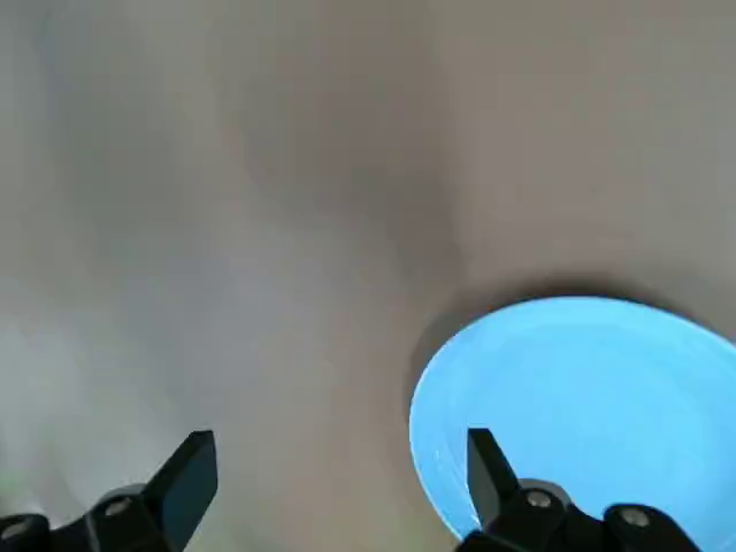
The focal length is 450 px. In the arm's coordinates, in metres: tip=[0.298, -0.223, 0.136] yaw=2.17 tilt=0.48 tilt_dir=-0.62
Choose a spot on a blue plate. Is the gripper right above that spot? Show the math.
Blue plate: at (604, 397)
Spot straight below the gripper: (453, 311)
Offset right in the image ~ 0.088 m
Offset up in the image ~ -0.035 m
Image right, in the arm's axes = (cos(yaw), sin(yaw)) = (cos(2.17), sin(2.17)) = (-0.564, 0.826)
Image up, in the arm's axes = (-sin(yaw), cos(yaw)) = (-0.826, -0.564)
Move = offset right * image right + offset up * image up = 0.088 * (-0.564, 0.826) + (-0.035) * (-0.826, -0.564) = (-0.021, 0.092) m
Target = tip + move = (0.298, -0.223) + (-0.021, 0.092) = (0.277, -0.131) m
Length of the move = sqrt((-0.021)**2 + 0.092**2) = 0.094 m
Lined up (within 0.02 m)? 0.094 >= 0.02, so no
